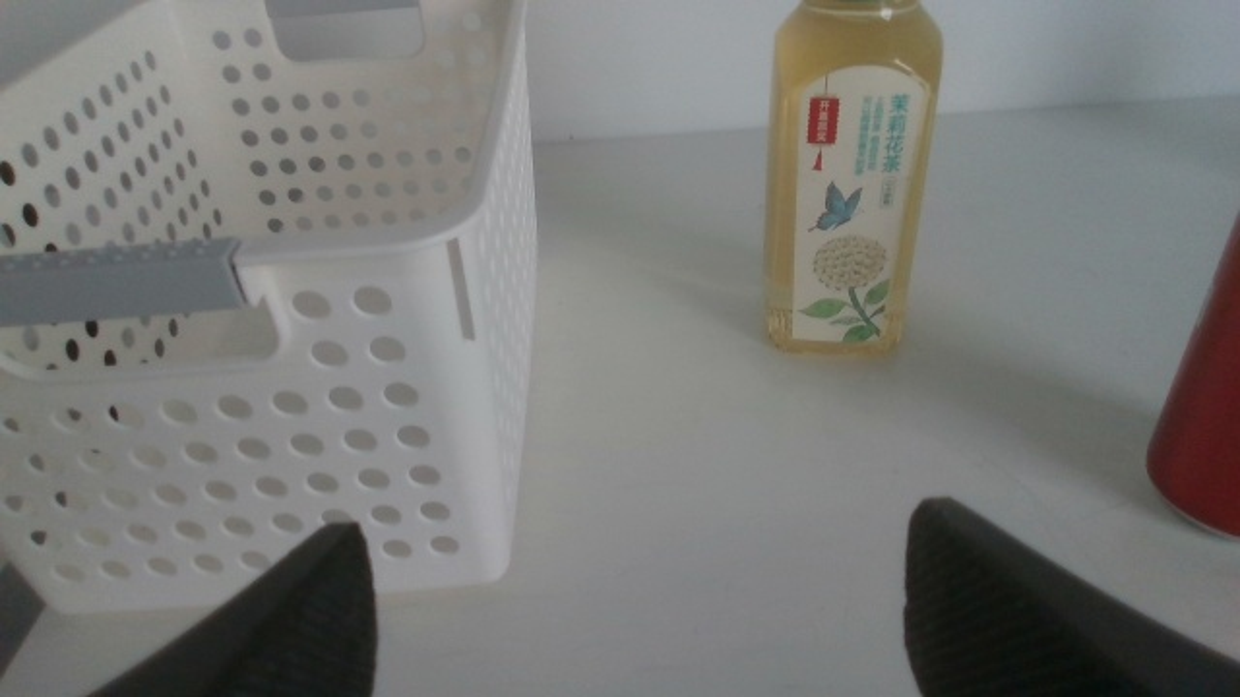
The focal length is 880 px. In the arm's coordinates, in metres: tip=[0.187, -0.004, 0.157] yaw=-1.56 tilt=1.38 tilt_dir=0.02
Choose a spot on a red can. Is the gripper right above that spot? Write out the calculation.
Red can: pixel (1200, 417)
Where the gripper would land: below the image
Gap right in the image ≈ 0.174 m
Gap up in the image ≈ 0.135 m
Image right, in the arm's axes = (cos(yaw), sin(yaw)) = (cos(-1.56), sin(-1.56)) = (0.011, -1.000)
Image up, in the arm's axes = (-sin(yaw), cos(yaw)) = (1.000, 0.011)
Move = gap right × image right + gap up × image up = 0.174 × (0.011, -1.000) + 0.135 × (1.000, 0.011) = (0.137, -0.173) m
Goal = tip + move = (0.187, -0.004) + (0.137, -0.173) = (0.324, -0.177) m
Length of the move = √(0.137² + (-0.173)²) = 0.221 m
Lined up (within 0.02 m)? 0.221 ≥ 0.02, so no
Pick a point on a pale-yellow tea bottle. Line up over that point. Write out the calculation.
Pale-yellow tea bottle: pixel (855, 182)
Where the gripper would land: below the image
Gap right in the image ≈ 0.082 m
Gap up in the image ≈ 0.225 m
Image right, in the arm's axes = (cos(yaw), sin(yaw)) = (cos(-1.56), sin(-1.56)) = (0.011, -1.000)
Image up, in the arm's axes = (-sin(yaw), cos(yaw)) = (1.000, 0.011)
Move = gap right × image right + gap up × image up = 0.082 × (0.011, -1.000) + 0.225 × (1.000, 0.011) = (0.226, -0.080) m
Goal = tip + move = (0.187, -0.004) + (0.226, -0.080) = (0.413, -0.084) m
Length of the move = √(0.226² + (-0.080)²) = 0.240 m
Lined up before the move (within 0.02 m)? 0.240 ≥ 0.02, so no
